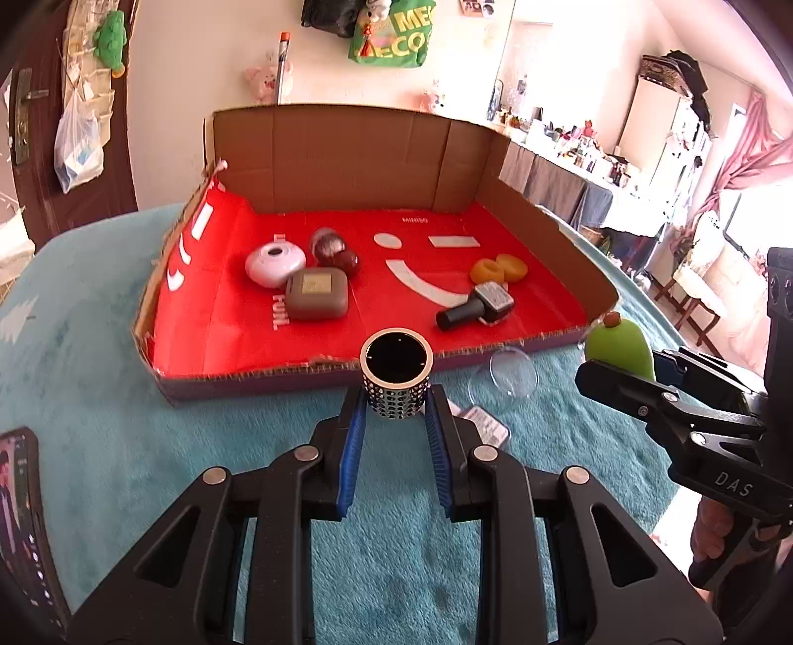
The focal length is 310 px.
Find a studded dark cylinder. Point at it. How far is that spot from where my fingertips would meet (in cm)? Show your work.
Where the fingertips would meet: at (393, 396), depth ≈ 13.1 cm
Studded dark cylinder: at (395, 356), depth ≈ 11.8 cm
Forward = object depth − fingertip depth = 11.8 − 13.1 = -1.3 cm
Right of the fingertips ≈ 0.1 cm
Down from the fingertips ≈ -1.9 cm
Total distance = √(forward² + right² + down²) = √((-1.3)² + 0.1² + (-1.9)²) = 2.3 cm
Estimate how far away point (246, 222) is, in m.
0.299
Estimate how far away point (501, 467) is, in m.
0.071
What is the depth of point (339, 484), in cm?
7.1
